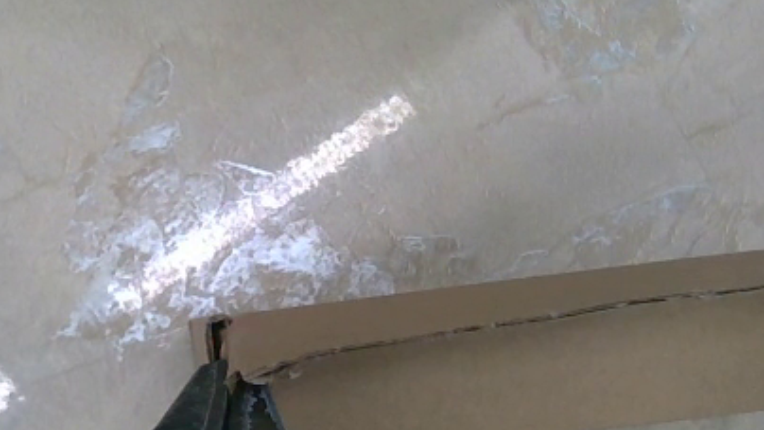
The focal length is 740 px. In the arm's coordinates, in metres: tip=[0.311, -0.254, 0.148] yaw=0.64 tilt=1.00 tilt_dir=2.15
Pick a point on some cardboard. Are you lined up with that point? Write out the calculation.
Cardboard: at (696, 338)
Where the gripper would land, going straight down: (214, 384)
Error right in the picture ≈ 0.102 m
Error up in the picture ≈ 0.010 m
Picture right, in the arm's axes = (cos(yaw), sin(yaw)) = (cos(0.64), sin(0.64)) = (0.802, 0.597)
Picture up, in the arm's axes = (-sin(yaw), cos(yaw)) = (-0.597, 0.802)
Move = error right × picture right + error up × picture up = 0.102 × (0.802, 0.597) + 0.010 × (-0.597, 0.802) = (0.076, 0.069) m
Goal = tip + move = (0.311, -0.254) + (0.076, 0.069) = (0.387, -0.185) m
Length of the move = √(0.076² + 0.069²) = 0.103 m
Lined up (within 0.02 m)? 0.103 ≥ 0.02, so no
